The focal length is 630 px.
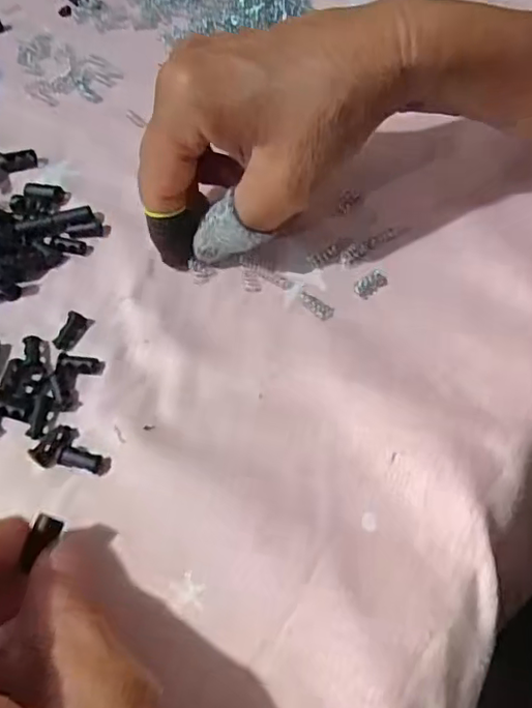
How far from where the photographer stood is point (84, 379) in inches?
10.45

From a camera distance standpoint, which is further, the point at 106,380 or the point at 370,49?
the point at 106,380

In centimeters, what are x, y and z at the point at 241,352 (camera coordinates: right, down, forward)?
(-1.0, -0.1, 26.2)

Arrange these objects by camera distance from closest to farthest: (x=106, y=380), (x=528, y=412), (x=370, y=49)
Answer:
(x=370, y=49) → (x=528, y=412) → (x=106, y=380)

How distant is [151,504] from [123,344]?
7.1cm

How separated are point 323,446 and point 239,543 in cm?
4.4

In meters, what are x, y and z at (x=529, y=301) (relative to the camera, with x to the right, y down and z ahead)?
(0.111, -0.022, 0.258)

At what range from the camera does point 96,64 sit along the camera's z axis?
14.70 inches

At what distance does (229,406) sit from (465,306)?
10.6 cm

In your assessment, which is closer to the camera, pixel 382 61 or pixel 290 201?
pixel 382 61

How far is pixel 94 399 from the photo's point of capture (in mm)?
259

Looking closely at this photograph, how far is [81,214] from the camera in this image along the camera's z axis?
12.01 inches

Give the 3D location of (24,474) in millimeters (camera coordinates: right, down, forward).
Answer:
(-90, 44, 247)

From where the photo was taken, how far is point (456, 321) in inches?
10.11

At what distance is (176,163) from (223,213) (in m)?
0.03

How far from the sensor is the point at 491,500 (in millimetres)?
221

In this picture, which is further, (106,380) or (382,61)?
(106,380)

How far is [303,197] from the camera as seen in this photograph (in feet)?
0.80

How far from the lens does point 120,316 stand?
27.9 cm

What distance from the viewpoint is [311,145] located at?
0.751 ft

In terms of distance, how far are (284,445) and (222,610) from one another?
2.27 inches

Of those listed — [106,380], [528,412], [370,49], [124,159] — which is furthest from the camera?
[124,159]

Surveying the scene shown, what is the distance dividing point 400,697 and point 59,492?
5.22 inches
